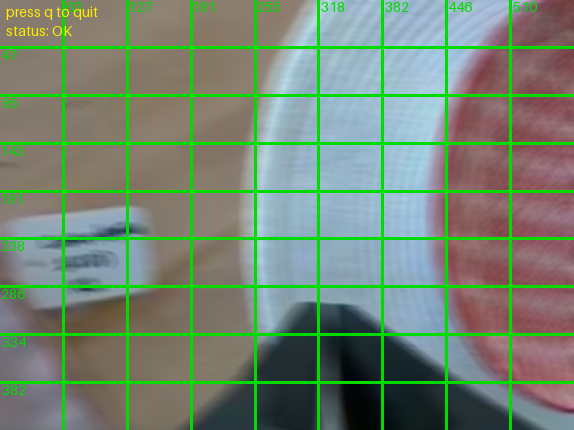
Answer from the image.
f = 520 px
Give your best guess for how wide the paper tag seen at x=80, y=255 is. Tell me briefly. To grasp the paper tag seen at x=80, y=255, the gripper must open about 36 mm.
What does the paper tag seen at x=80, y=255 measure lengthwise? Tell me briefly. In real life, the paper tag seen at x=80, y=255 is about 52 mm long.
